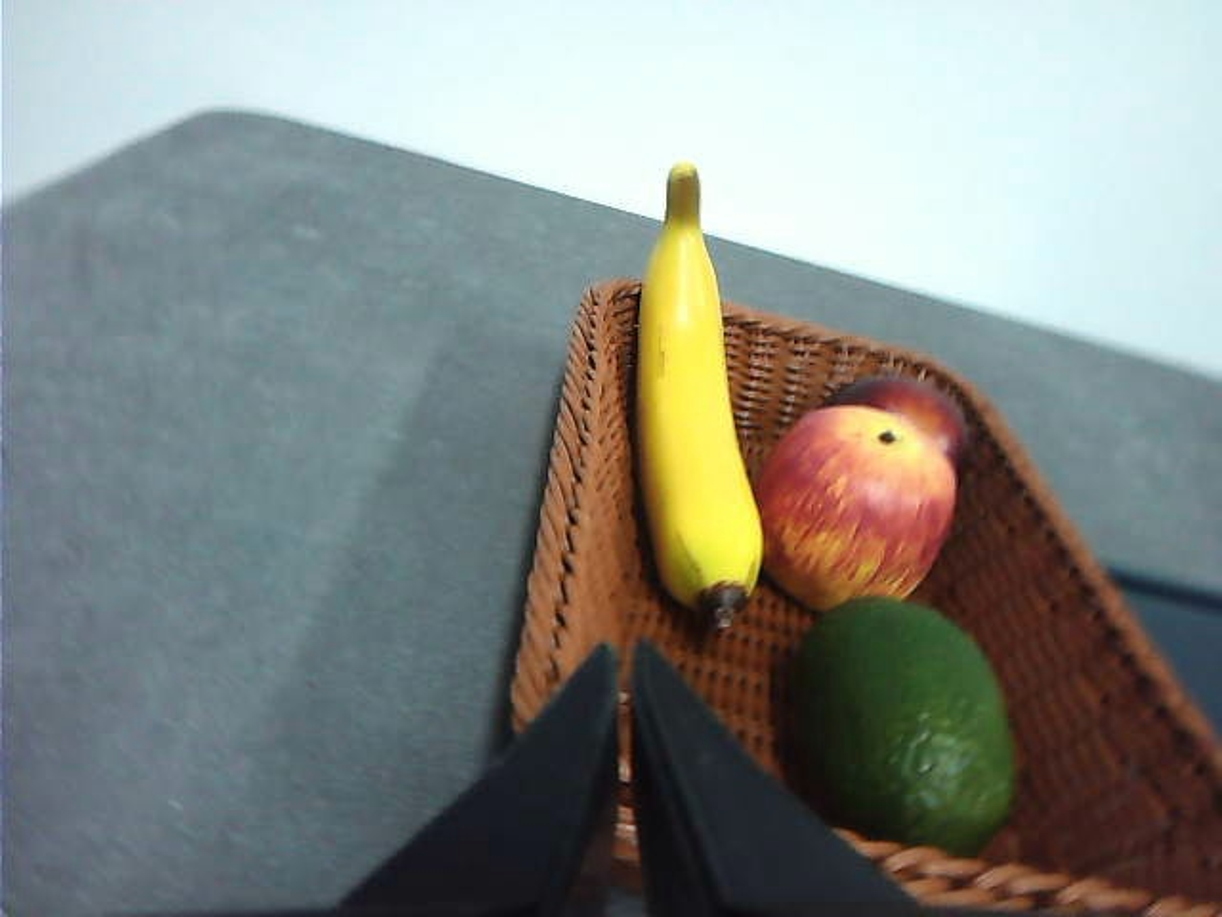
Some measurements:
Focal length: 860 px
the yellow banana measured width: 4 cm
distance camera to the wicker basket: 26 cm
